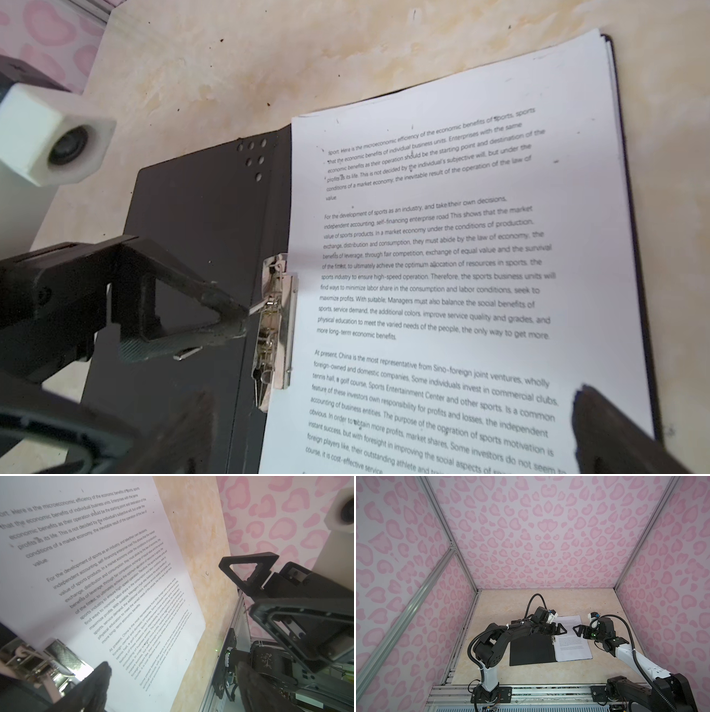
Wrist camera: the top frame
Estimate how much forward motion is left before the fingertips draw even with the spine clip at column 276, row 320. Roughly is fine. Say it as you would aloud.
Five inches

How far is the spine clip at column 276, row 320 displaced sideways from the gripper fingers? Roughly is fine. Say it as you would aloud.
Three inches left

